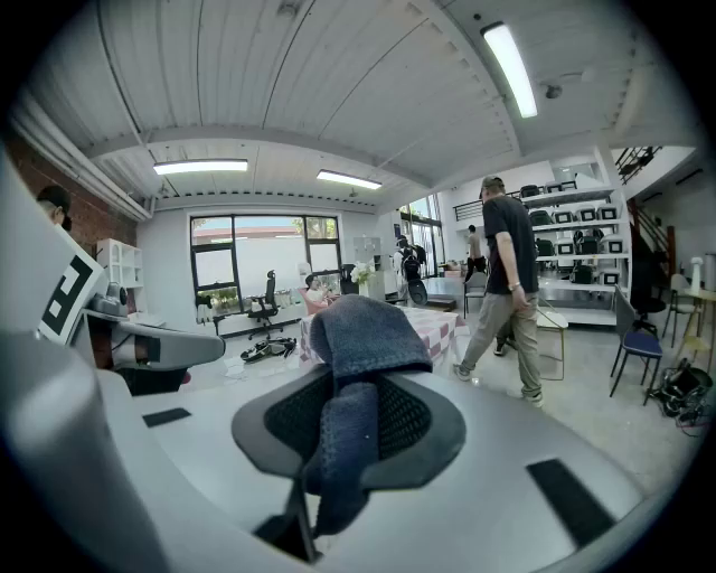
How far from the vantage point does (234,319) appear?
3003mm

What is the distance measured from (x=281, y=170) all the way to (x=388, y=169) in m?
1.871

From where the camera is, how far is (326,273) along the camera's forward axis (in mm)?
4392

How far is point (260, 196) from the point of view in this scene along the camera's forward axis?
3.147 m

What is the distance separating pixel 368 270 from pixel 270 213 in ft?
11.301

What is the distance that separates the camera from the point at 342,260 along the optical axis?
4.503 metres

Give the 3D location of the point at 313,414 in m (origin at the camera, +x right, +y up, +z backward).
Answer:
(-0.022, -0.071, -0.075)

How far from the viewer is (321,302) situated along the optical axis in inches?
106.19

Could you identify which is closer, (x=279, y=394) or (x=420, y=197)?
(x=279, y=394)

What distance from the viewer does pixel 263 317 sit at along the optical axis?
113.19 inches

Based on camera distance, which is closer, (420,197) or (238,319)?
(238,319)

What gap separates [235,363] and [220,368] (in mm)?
221

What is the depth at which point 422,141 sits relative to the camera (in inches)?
79.17

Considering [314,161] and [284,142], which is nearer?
[284,142]

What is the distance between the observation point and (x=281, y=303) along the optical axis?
11.759ft

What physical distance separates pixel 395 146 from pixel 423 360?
3.014m

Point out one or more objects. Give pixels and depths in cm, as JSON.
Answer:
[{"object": "cloth", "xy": [351, 369], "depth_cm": 7.9}]

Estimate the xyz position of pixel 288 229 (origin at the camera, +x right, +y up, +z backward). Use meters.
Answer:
(-1.611, 1.260, -3.823)
